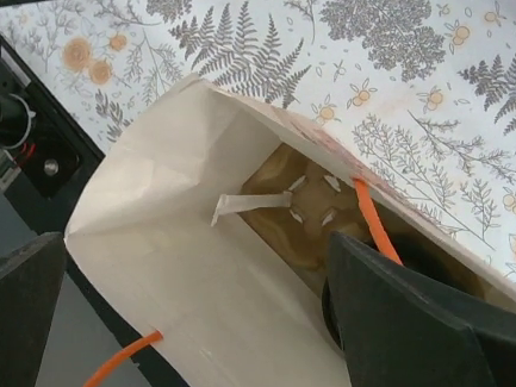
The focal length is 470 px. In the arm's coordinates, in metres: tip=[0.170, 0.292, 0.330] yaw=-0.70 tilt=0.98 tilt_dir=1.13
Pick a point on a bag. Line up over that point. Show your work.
Bag: at (167, 250)
Where the gripper would land: (319, 223)
Error right in the image ~ -0.066 m
Error up in the image ~ -0.014 m
Image right, in the arm's axes = (cos(yaw), sin(yaw)) = (cos(-0.70), sin(-0.70)) = (0.765, -0.644)
Image up, in the arm's axes = (-sin(yaw), cos(yaw)) = (0.644, 0.765)
Move = error right * image right + error up * image up = -0.066 * (0.765, -0.644) + (-0.014) * (0.644, 0.765) = (-0.060, 0.032) m
New position = tip + move = (0.170, 0.292) + (-0.060, 0.032) = (0.110, 0.324) m
Length of the move = sqrt((-0.060)**2 + 0.032**2) = 0.068 m
Already lined up (within 0.02 m)? 0.068 >= 0.02, so no
